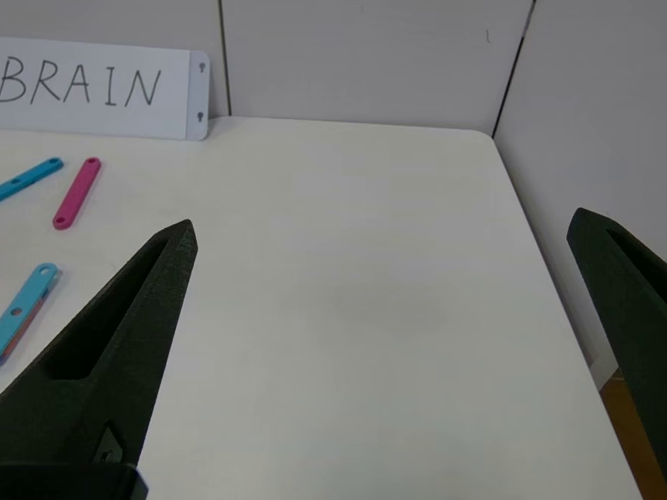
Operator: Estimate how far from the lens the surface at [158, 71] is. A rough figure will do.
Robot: ~653 millimetres
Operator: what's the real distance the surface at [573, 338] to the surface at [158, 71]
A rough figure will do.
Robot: ~597 millimetres
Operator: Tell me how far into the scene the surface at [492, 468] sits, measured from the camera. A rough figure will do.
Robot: ~355 millimetres
